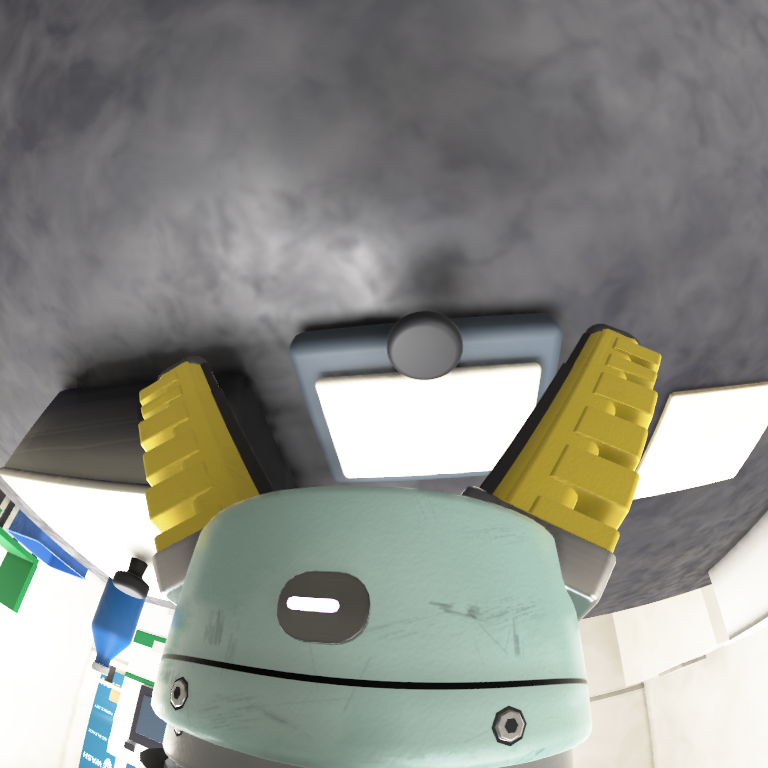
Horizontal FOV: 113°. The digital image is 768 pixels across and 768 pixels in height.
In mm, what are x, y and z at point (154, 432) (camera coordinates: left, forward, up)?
(57, 85, -12)

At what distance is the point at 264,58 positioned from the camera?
134 mm

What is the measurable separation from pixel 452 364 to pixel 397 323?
0.107 feet

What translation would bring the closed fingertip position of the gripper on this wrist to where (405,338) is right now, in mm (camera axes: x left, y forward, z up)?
(-7, 56, 19)

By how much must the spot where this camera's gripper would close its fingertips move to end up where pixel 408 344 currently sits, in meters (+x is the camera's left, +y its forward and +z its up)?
(-0.009, 0.058, 0.016)

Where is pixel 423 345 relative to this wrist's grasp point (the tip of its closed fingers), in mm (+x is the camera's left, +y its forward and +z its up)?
(-16, 58, 16)

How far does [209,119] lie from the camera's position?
0.502ft

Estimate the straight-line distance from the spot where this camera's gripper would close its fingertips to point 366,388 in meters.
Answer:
0.102

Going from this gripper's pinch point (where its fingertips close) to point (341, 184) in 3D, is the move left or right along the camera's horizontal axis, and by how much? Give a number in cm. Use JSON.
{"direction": "left", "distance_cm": 2.4}

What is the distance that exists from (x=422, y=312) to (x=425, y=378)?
0.033m

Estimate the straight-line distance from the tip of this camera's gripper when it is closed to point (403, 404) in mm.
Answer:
109

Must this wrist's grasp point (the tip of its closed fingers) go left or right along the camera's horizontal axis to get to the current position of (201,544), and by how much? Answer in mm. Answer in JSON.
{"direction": "left", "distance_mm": 30}

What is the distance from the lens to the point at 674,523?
37.7 cm

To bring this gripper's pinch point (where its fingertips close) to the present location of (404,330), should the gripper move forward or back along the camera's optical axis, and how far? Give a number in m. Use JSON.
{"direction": "forward", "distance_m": 0.054}

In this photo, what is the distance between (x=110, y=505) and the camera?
7.42 inches

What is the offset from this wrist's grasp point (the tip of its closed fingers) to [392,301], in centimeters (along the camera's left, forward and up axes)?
(-0.2, 10.0, 4.5)

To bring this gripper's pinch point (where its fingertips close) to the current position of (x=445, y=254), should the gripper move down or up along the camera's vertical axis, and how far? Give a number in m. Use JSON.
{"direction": "up", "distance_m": 0.067}

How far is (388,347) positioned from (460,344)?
33mm

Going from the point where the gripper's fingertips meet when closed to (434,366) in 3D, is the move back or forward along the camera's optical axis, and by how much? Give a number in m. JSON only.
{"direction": "forward", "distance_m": 0.066}

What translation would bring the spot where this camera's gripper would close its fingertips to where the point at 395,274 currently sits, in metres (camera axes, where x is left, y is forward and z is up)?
(-0.004, 0.089, 0.058)
